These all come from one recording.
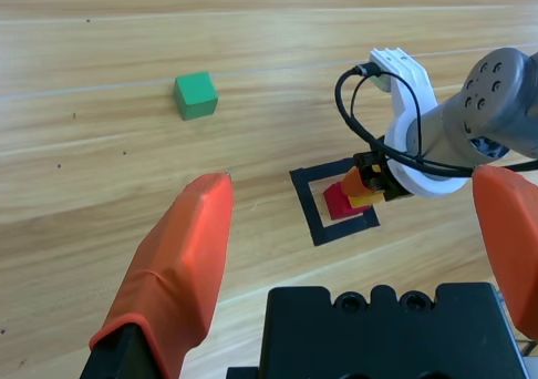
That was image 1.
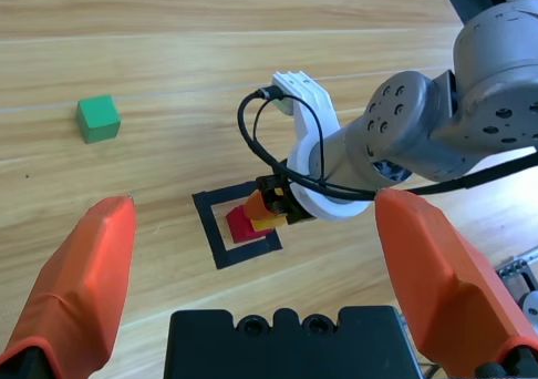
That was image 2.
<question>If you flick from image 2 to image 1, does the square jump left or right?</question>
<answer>right</answer>
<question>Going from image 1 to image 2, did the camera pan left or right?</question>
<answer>right</answer>
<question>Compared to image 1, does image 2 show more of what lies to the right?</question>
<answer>yes</answer>
